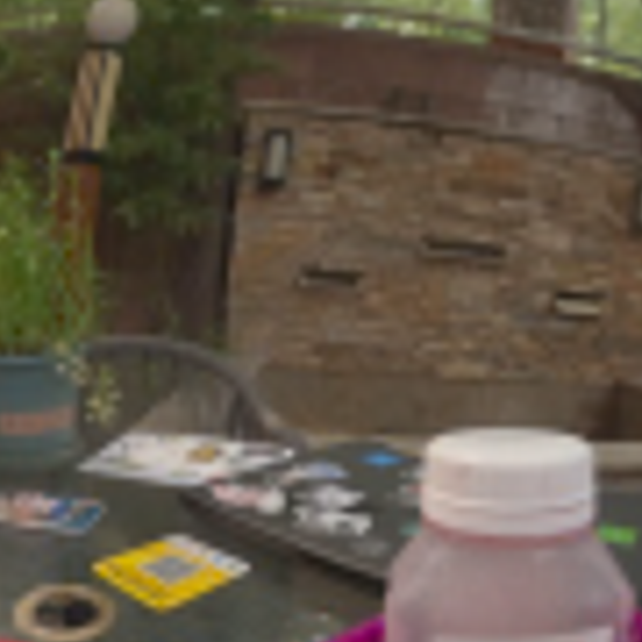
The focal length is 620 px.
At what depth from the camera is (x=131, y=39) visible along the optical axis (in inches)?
102.68

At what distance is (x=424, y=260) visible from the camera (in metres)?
3.180

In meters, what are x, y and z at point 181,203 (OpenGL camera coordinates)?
(-0.680, 0.550, -2.876)

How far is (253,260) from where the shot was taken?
10.263ft

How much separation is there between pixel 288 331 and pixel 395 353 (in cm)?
56.5

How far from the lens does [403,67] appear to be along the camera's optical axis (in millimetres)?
3103

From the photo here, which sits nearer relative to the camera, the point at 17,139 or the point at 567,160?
the point at 17,139

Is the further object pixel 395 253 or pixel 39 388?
pixel 395 253

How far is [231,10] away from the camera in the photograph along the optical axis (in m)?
2.684

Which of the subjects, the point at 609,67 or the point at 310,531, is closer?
the point at 310,531

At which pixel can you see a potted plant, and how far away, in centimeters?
(10, 281), 54.6 centimeters

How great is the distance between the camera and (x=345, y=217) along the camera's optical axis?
3.136 m

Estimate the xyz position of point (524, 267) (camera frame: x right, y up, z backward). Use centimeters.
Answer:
(107.7, 29.8, -321.7)

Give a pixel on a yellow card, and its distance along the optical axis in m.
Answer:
[174, 574], 0.387 m

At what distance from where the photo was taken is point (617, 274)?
3.258 m

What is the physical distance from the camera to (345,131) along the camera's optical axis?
309.1cm

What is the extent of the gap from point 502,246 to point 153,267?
70.57 inches

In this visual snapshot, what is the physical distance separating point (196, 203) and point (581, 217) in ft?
6.742

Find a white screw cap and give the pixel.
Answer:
[510,481]

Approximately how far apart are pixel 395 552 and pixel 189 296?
272.3 cm
